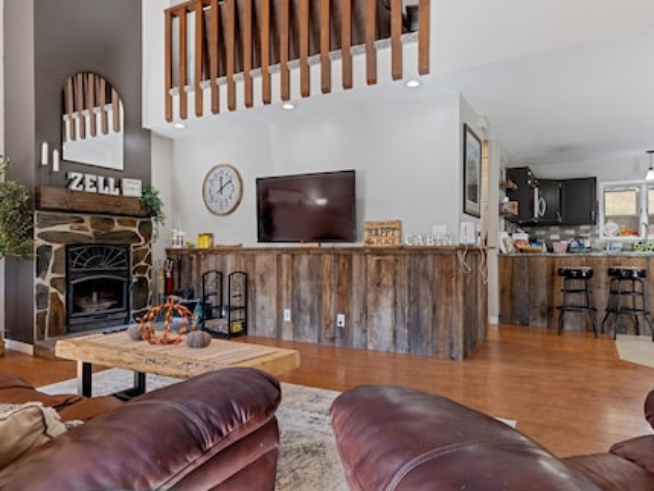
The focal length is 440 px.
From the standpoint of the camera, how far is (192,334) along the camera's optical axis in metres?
2.40

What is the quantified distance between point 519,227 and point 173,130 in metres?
5.87

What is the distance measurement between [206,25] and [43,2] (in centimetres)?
173

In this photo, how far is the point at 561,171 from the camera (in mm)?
7609

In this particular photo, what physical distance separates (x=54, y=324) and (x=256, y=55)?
10.7 ft

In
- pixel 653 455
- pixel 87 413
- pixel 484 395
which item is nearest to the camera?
pixel 653 455

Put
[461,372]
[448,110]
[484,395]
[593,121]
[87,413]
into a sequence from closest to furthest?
[87,413] < [484,395] < [461,372] < [448,110] < [593,121]

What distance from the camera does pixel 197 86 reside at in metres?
3.86

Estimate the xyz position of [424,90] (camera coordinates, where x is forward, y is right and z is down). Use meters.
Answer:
(4.23, 0.96, -1.50)

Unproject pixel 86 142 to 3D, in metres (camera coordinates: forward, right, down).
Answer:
(4.87, -2.59, -1.11)

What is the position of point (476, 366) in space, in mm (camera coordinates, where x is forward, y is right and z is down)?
(3679, 1291, 1045)

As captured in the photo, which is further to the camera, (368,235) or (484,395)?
(368,235)

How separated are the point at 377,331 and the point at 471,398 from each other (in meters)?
1.57

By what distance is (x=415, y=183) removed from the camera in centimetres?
444

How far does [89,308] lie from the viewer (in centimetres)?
486

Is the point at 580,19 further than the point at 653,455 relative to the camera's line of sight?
Yes

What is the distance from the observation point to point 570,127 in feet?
17.7

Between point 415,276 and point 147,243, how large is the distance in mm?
3310

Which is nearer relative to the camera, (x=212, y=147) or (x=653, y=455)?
(x=653, y=455)

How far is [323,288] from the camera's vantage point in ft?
15.2

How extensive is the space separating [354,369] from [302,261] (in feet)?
5.08

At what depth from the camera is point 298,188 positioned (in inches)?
200

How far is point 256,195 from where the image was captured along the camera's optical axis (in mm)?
5397
